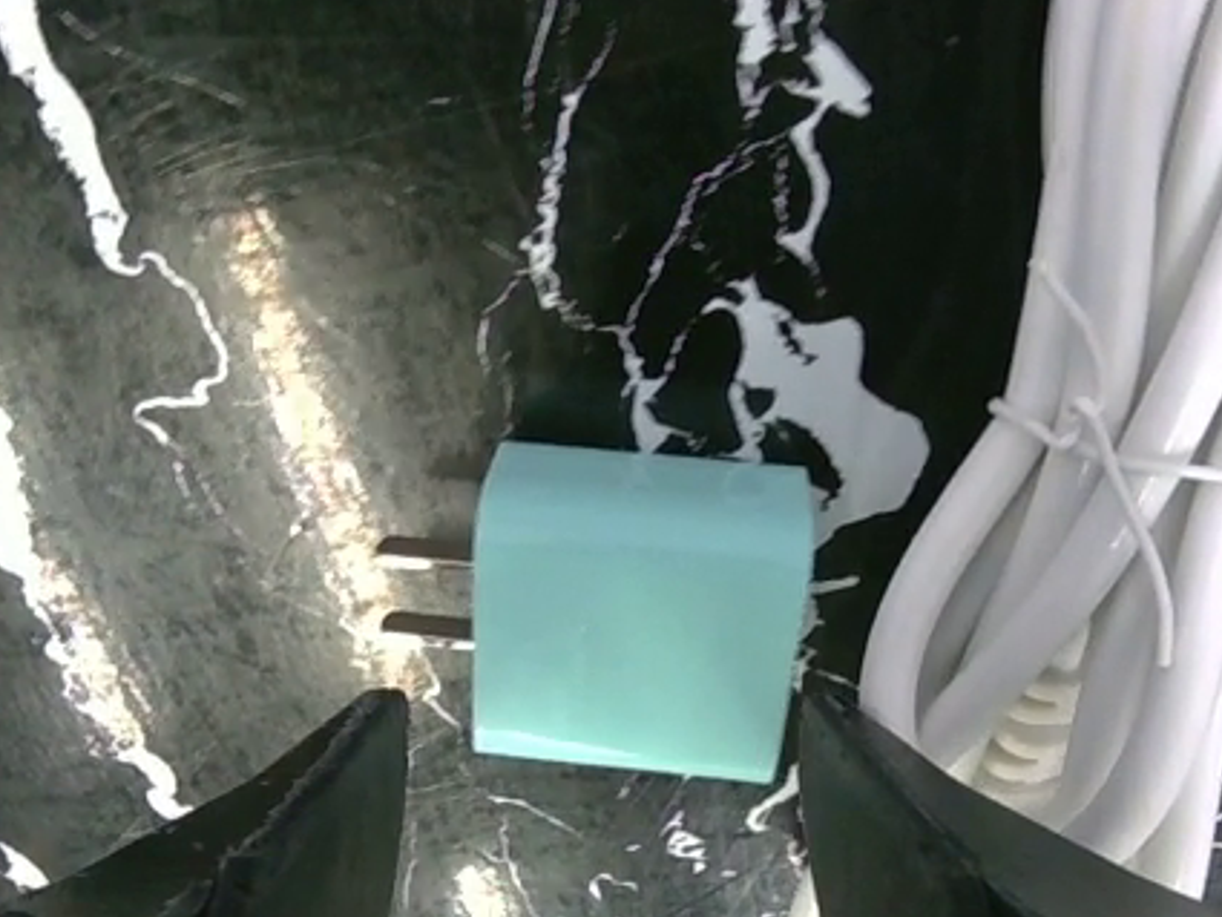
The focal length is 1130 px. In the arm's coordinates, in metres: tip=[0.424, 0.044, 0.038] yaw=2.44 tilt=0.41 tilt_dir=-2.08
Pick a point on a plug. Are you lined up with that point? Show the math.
Plug: pixel (642, 579)
Spot straight below the gripper: (598, 716)
Error right in the picture ≈ 0.005 m
Error up in the picture ≈ 0.022 m
Picture right, in the arm's axes = (cos(yaw), sin(yaw)) = (cos(2.44), sin(2.44)) = (-0.764, 0.645)
Picture up, in the arm's axes = (-sin(yaw), cos(yaw)) = (-0.645, -0.764)
Move = error right · picture right + error up · picture up = 0.005 · (-0.764, 0.645) + 0.022 · (-0.645, -0.764) = (-0.018, -0.014) m
New position = tip + move = (0.424, 0.044) + (-0.018, -0.014) = (0.406, 0.030) m
Distance to move = √((-0.018)² + (-0.014)²) = 0.023 m
Lined up (within 0.02 m)? 0.023 ≥ 0.02, so no
